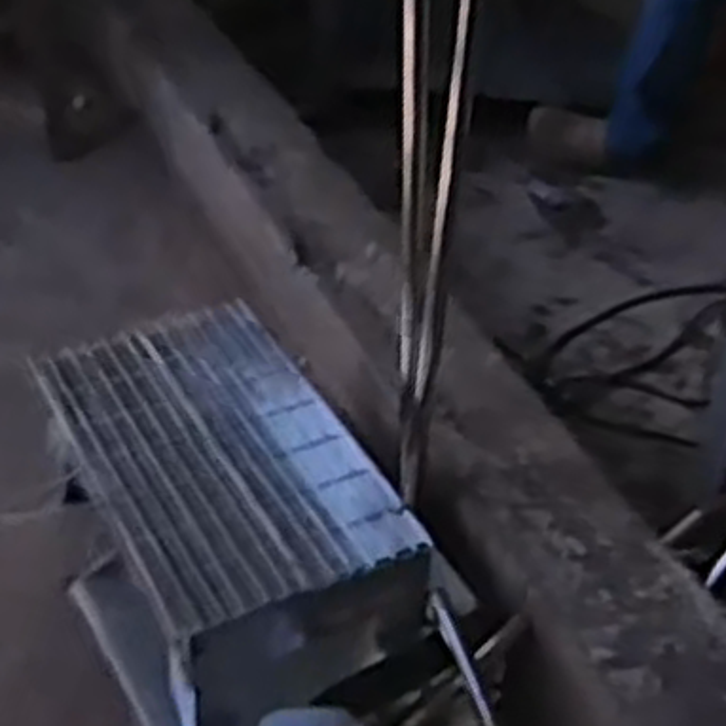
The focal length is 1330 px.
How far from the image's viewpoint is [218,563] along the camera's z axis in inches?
43.06

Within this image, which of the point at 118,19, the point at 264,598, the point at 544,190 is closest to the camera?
the point at 264,598

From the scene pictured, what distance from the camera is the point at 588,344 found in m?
2.09

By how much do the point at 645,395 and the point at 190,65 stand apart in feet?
2.70

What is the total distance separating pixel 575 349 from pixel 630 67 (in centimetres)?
51.2

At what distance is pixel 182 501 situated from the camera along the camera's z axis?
1170 millimetres

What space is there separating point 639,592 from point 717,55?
1.51 m

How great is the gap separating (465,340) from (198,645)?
0.54 m

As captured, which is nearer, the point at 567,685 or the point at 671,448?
the point at 567,685

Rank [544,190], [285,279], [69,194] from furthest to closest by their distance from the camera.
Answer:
[544,190] > [69,194] > [285,279]

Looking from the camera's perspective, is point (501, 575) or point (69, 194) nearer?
point (501, 575)

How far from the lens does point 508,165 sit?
7.565ft

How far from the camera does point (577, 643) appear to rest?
116.4 centimetres

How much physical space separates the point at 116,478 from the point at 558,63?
1.43 meters

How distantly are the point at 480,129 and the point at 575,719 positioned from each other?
144.2 centimetres

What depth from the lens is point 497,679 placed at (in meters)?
1.20

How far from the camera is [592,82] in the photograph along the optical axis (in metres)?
2.35

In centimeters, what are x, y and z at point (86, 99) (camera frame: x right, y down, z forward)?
(-42.9, -40.9, 203.2)

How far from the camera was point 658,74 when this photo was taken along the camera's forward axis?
227.8 centimetres

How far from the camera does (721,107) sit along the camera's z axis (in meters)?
2.44

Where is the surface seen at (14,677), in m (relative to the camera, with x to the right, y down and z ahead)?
(-0.309, 0.278, 1.199)

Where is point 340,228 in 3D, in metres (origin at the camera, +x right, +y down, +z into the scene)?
(-0.028, -0.169, 1.650)

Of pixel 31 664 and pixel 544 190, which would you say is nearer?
pixel 31 664
